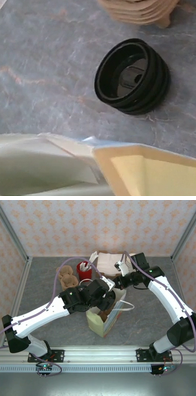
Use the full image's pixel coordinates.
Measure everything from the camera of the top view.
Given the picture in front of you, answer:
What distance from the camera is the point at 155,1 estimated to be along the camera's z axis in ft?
1.061

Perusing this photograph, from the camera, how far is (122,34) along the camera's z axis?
0.446 meters

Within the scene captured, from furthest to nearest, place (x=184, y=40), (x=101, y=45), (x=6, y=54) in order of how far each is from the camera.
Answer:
1. (x=6, y=54)
2. (x=101, y=45)
3. (x=184, y=40)

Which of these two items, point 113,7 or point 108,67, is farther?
point 108,67

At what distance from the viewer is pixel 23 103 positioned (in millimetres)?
535

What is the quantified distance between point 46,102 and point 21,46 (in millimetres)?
145

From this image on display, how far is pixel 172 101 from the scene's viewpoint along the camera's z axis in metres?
0.367

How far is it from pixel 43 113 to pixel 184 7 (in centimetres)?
28.1

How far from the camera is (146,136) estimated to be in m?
0.376

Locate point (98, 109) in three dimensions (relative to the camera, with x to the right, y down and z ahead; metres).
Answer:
(0.002, 0.018, 0.433)

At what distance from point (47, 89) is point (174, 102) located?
0.770 ft

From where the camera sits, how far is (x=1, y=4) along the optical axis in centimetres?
67.2

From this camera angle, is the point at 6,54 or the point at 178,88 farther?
the point at 6,54

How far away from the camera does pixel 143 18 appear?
34.7cm

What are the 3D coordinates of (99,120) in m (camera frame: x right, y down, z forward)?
(0.003, 0.032, 0.428)

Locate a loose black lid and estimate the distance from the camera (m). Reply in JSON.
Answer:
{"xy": [131, 76], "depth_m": 0.357}

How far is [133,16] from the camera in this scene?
352 mm

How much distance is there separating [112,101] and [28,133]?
0.715 ft
